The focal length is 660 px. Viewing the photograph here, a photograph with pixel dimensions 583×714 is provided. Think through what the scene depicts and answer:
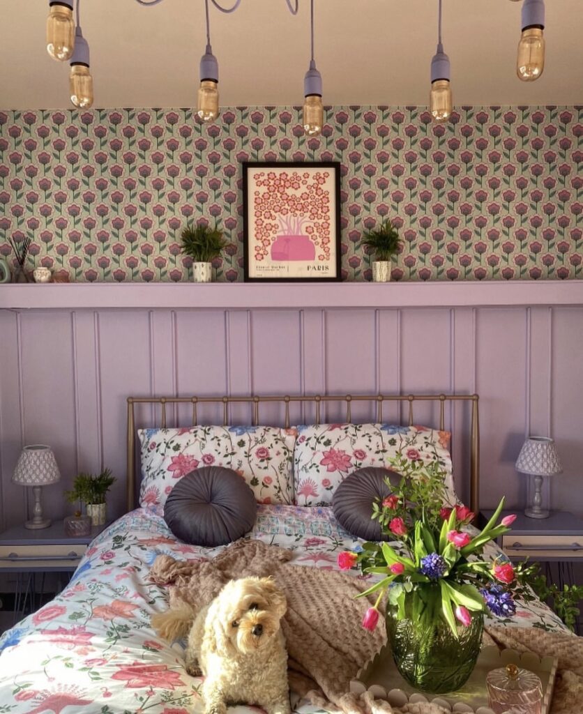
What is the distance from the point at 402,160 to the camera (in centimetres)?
334

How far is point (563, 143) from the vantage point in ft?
10.9

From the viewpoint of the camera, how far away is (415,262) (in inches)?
133

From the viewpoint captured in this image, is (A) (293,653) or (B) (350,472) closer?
(A) (293,653)

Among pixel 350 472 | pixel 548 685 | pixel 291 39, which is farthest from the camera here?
pixel 350 472

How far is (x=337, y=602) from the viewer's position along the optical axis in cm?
196

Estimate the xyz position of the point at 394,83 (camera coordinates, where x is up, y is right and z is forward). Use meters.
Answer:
(1.24, 0.46, 3.00)

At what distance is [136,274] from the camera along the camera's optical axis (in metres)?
3.35

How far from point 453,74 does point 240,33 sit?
1.01 metres

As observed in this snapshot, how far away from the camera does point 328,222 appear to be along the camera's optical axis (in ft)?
10.9

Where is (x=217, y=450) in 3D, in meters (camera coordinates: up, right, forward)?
(-0.44, -0.35, 3.12)

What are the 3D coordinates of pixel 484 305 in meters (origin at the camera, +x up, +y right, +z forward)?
(0.25, 0.93, 3.21)

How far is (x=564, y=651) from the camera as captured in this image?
5.49ft

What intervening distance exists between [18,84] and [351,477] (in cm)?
228

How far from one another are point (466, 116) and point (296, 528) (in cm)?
218

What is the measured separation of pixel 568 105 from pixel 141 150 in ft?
7.04

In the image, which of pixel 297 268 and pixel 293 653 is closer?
pixel 293 653

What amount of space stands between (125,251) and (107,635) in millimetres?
2024

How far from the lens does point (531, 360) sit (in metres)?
3.38

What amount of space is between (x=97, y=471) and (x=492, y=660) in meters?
2.33

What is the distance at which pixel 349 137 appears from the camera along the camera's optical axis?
10.9 feet

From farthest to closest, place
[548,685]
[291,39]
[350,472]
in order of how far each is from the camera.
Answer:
[350,472]
[291,39]
[548,685]
